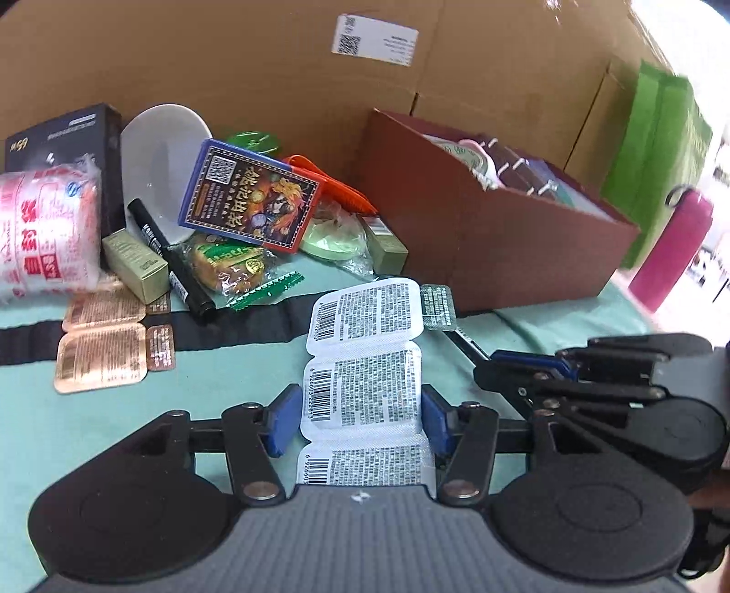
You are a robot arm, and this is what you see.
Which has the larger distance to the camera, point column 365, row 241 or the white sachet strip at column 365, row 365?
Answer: Point column 365, row 241
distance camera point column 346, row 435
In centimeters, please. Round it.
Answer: 14 cm
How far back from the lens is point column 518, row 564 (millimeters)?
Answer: 38 mm
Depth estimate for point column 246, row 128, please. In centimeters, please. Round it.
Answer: 26 cm
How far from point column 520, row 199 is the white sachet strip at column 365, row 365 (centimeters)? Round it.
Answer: 14 cm
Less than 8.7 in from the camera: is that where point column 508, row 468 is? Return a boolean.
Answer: True
